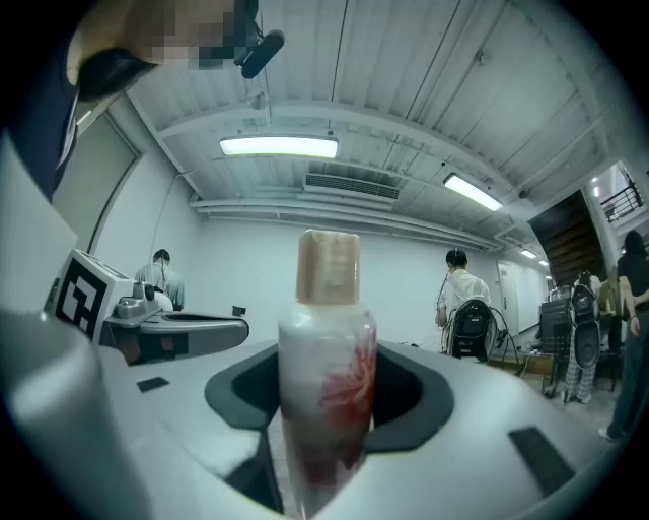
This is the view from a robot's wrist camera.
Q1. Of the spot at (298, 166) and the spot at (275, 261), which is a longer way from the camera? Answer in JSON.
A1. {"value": "spot at (275, 261)"}

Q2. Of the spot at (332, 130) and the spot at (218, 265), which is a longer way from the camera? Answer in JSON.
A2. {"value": "spot at (218, 265)"}

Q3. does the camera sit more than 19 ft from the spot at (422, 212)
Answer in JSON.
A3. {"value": false}

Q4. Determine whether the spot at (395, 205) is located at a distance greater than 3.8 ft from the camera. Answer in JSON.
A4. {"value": true}

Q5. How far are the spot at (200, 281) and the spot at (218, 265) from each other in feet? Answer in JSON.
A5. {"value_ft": 1.5}

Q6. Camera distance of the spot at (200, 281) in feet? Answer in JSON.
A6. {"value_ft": 7.3}

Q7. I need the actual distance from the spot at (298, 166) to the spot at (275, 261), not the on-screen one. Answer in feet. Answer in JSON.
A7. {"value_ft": 4.9}

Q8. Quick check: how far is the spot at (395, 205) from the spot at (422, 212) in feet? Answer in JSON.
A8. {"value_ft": 1.9}

